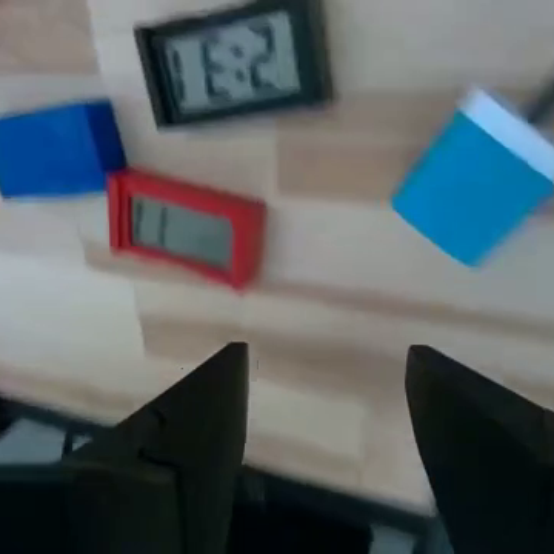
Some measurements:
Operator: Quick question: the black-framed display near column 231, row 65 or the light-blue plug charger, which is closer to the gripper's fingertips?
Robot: The light-blue plug charger
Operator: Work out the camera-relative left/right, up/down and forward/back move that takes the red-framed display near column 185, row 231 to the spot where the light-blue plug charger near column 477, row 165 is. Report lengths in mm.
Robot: Right: 88 mm, up: 11 mm and back: 63 mm
